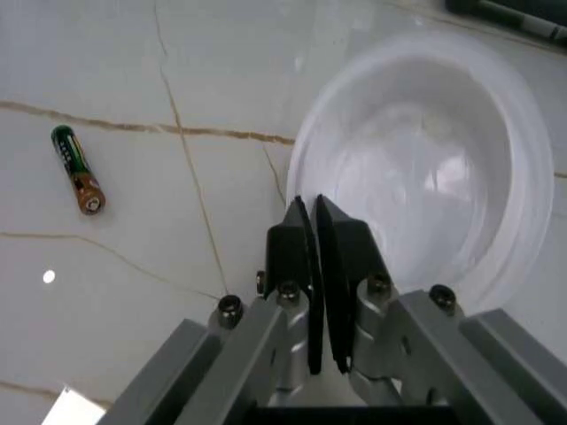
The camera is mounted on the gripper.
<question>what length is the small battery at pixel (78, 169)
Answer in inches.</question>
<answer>around 1.7 in</answer>
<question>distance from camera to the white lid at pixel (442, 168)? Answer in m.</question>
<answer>That's 0.140 m.</answer>
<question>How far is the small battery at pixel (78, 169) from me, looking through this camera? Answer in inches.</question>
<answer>It's roughly 5.1 in from the lens.</answer>
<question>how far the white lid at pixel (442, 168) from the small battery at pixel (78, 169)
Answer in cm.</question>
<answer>Somewhere around 17.2 cm.</answer>
